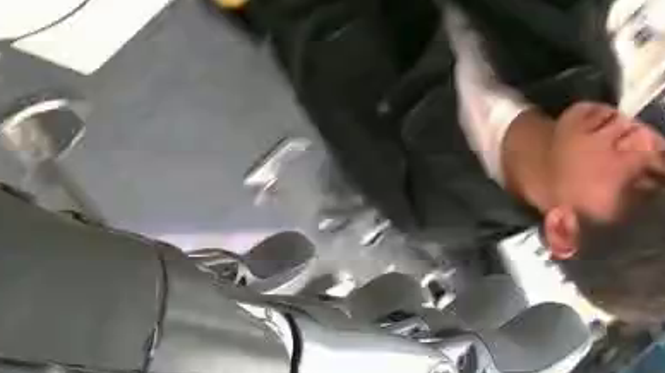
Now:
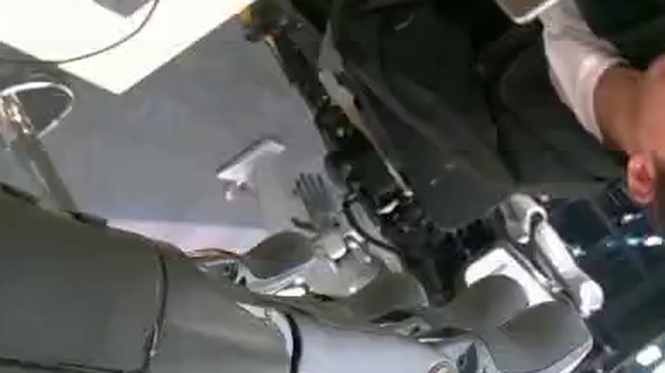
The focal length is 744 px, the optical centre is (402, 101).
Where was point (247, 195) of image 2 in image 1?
[277, 199]
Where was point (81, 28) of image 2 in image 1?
out of view
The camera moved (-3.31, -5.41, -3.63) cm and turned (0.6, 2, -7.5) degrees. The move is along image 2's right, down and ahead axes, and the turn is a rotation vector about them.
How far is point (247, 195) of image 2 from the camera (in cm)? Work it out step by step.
In image 1: (277, 199)
Lens distortion: small
Without the rotation = (277, 199) rotated by (-0.6, -2, 7.5) degrees = (238, 189)
Shift in x = 238 - 247 = -9 px, too small to triangulate
Depth by eye ≈ 361.2 cm
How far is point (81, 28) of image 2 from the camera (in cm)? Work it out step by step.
In image 1: out of view, so can't triangulate
Depth by eye ≈ 59.5 cm
